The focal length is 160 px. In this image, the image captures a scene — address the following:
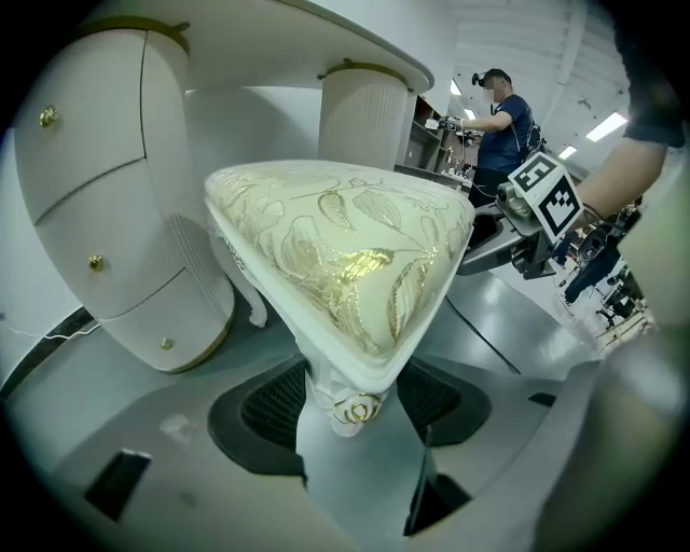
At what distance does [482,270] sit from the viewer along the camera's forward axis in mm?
168

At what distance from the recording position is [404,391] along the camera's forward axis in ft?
0.248

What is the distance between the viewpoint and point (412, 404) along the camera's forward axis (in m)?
0.071

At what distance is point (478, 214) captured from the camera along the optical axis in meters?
0.200

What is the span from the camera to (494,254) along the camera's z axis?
0.151m

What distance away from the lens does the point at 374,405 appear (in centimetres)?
6.9
